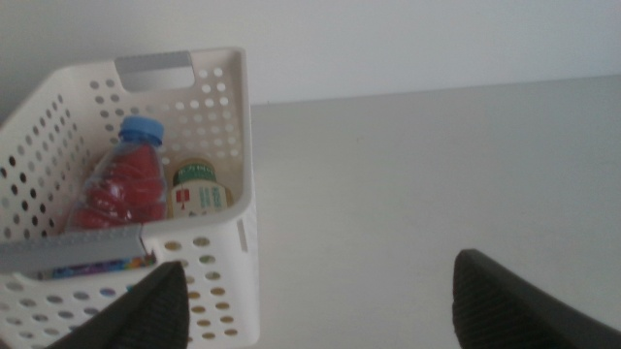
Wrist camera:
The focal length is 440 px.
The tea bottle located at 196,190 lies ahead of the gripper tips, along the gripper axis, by twenty-five centimetres.
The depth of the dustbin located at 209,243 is twenty-four centimetres.
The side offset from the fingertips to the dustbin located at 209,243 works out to six centimetres to the left.
